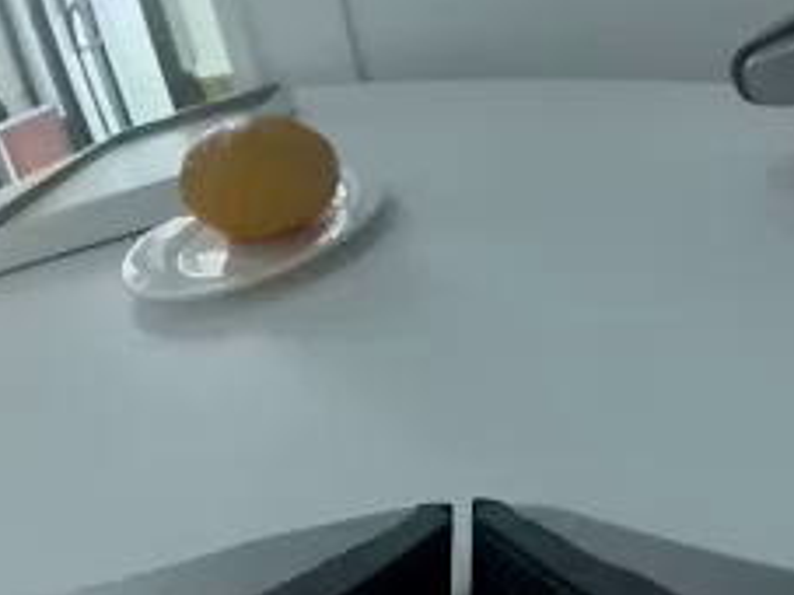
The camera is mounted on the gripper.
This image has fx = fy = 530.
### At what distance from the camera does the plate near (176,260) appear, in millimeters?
274 millimeters.

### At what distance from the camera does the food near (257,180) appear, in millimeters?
251 millimeters.

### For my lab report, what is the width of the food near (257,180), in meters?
0.080 meters.

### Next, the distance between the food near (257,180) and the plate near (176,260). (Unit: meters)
0.073 meters.

